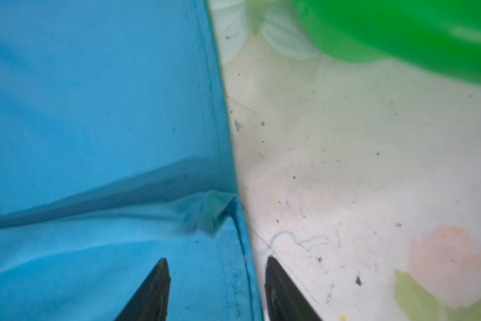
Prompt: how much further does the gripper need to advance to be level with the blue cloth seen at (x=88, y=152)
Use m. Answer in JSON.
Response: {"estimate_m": 0.09}

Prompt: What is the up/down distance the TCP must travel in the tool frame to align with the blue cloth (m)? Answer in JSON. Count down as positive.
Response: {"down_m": -0.02}

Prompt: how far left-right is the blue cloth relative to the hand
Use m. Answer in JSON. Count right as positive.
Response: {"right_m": -0.10}

